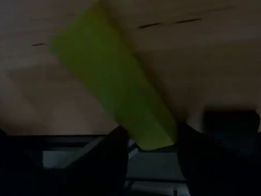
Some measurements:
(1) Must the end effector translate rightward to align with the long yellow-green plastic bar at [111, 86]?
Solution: nope
